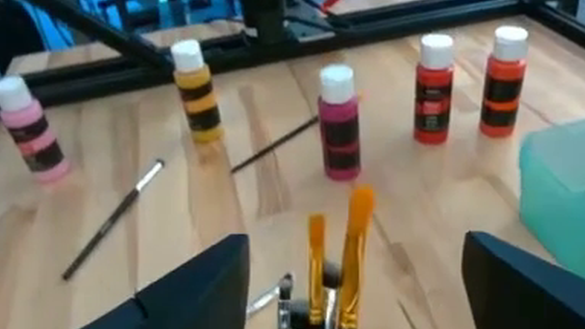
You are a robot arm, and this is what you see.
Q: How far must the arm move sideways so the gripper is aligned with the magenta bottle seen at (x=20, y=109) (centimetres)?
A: left: 27.5
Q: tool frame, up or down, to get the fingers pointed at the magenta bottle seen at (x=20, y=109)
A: down
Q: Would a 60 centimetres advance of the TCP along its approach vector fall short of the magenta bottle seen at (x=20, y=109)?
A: No
